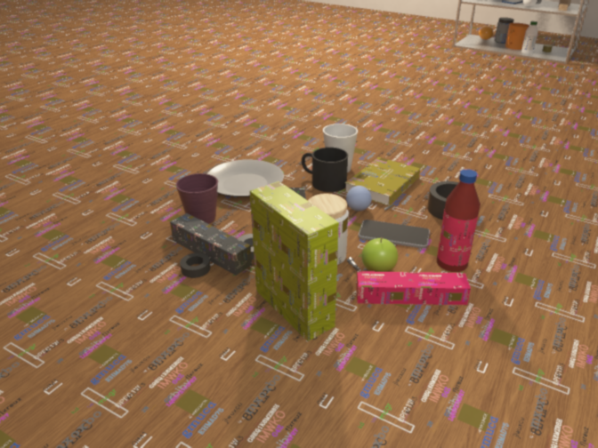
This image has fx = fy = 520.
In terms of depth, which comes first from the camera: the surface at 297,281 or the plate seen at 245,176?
the surface at 297,281
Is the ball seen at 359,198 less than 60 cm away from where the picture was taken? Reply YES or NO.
NO
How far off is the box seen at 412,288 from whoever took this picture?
around 89.2 cm
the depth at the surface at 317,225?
around 74.9 cm
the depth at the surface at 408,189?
around 126.3 cm
